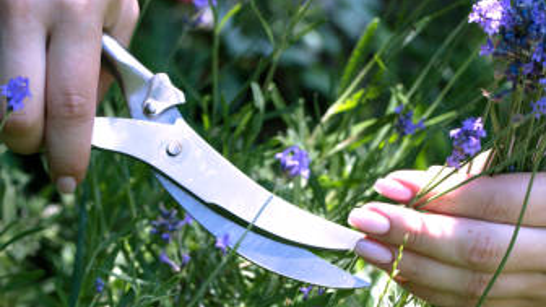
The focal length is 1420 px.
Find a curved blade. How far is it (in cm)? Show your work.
Pixel: (216, 179)
Edge pixels: (96, 121), (353, 247)
Apparent span = sqrt((353 - 96)^2 + (247 - 121)^2) = 286 px
Real span: about 11.1 cm
Distance from the camera = focal length * real span / apparent span = 1420 * 11.1 / 286 = 55.1 cm
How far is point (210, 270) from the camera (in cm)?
61.9
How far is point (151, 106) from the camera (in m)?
0.550
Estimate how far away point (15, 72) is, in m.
0.510
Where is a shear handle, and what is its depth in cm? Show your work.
Pixel: (140, 82)
Edge pixels: (101, 38), (171, 119)
Apparent span = sqrt((171 - 101)^2 + (119 - 38)^2) = 107 px
Real span: about 4.2 cm
Distance from the camera = focal length * real span / apparent span = 1420 * 4.2 / 107 = 55.7 cm
